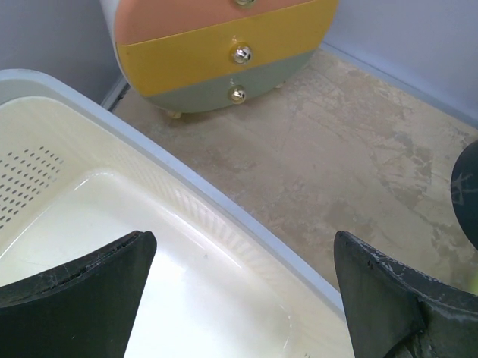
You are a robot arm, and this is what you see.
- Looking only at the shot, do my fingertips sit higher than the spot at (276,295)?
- Yes.
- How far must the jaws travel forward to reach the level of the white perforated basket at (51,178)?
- It's 17.4 cm.
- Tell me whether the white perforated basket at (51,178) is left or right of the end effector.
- I'm going with left.
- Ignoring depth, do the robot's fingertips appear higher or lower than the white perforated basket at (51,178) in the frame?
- The robot's fingertips are lower in the frame.
